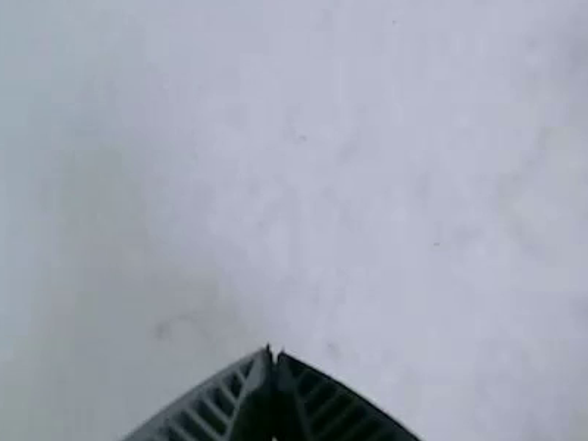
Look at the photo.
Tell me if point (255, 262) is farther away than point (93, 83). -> no
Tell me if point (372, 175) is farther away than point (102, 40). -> no
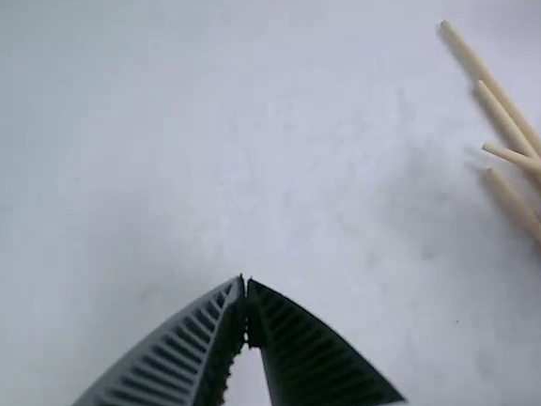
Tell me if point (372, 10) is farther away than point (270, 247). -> yes
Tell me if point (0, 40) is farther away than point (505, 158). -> yes
